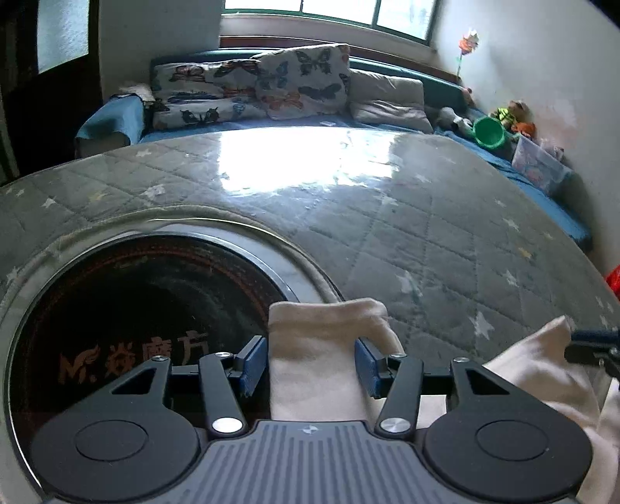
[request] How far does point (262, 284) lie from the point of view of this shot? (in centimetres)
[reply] It's 20.5 centimetres away.
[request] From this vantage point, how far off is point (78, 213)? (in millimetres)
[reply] Its depth is about 231 millimetres.
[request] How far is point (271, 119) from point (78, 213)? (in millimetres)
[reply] 1382 millimetres or so.
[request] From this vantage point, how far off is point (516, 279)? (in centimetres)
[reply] Roughly 24.9 centimetres.
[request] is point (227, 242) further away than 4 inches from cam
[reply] Yes
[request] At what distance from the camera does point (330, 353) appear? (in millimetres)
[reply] 154 millimetres, roughly.
